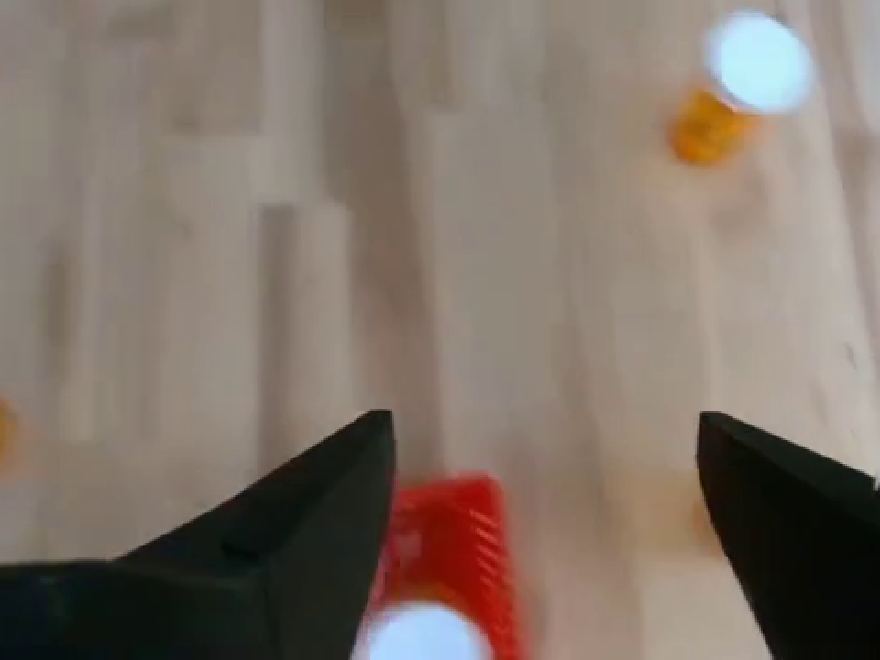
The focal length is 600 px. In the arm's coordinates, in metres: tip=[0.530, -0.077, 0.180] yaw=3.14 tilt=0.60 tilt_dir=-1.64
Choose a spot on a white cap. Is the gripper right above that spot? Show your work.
White cap: at (420, 635)
Going straight down, the gripper lands at: (504, 457)
Error right in the image: about -0.032 m
Error up in the image: about -0.061 m
Image right, in the arm's axes = (cos(yaw), sin(yaw)) = (cos(3.14), sin(3.14)) = (-1.000, 0.002)
Image up, in the arm's axes = (-sin(yaw), cos(yaw)) = (-0.002, -1.000)
Move = error right * image right + error up * image up = -0.032 * (-1.000, 0.002) + (-0.061) * (-0.002, -1.000) = (0.032, 0.061) m
Goal = tip + move = (0.530, -0.077) + (0.032, 0.061) = (0.562, -0.016) m
Length of the move = sqrt(0.032^2 + 0.061^2) = 0.069 m
Lined up (within 0.02 m)? 0.069 >= 0.02, so no
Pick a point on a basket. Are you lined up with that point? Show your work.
Basket: at (450, 532)
Going straight down, the gripper lands at: (504, 457)
Error right in the image: about -0.024 m
Error up in the image: about -0.030 m
Image right, in the arm's axes = (cos(yaw), sin(yaw)) = (cos(3.14), sin(3.14)) = (-1.000, 0.002)
Image up, in the arm's axes = (-sin(yaw), cos(yaw)) = (-0.002, -1.000)
Move = error right * image right + error up * image up = -0.024 * (-1.000, 0.002) + (-0.030) * (-0.002, -1.000) = (0.024, 0.030) m
Goal = tip + move = (0.530, -0.077) + (0.024, 0.030) = (0.554, -0.047) m
Length of the move = sqrt(0.024^2 + 0.030^2) = 0.038 m
Lined up (within 0.02 m)? 0.038 >= 0.02, so no
